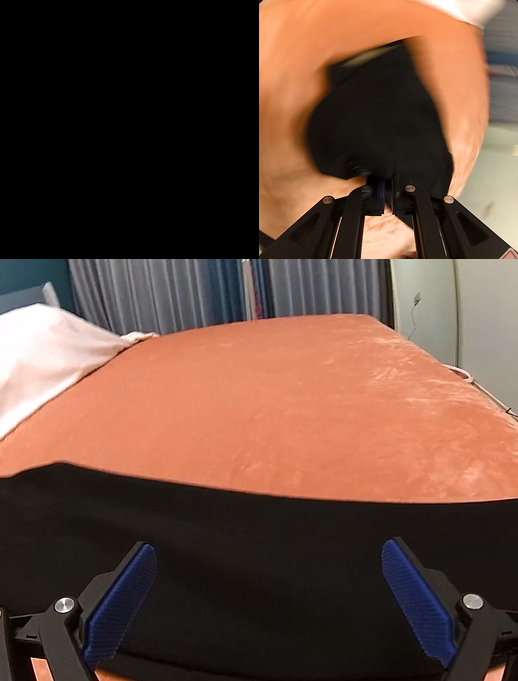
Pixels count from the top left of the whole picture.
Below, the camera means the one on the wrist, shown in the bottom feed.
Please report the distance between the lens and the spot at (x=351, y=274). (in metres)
1.578 metres
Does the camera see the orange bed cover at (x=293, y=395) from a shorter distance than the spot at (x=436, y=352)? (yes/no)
yes
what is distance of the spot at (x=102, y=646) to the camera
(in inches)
2.6 inches
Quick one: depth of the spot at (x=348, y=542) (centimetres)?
22.1 centimetres
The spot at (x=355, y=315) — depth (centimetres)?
126.8 centimetres
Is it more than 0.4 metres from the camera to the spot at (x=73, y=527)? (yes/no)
no
